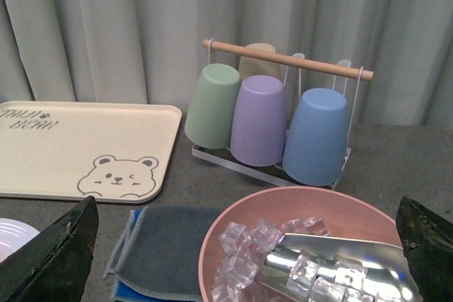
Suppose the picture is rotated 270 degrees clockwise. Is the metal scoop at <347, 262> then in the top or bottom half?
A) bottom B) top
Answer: B
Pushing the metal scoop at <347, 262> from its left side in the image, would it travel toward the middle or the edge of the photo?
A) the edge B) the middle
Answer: A
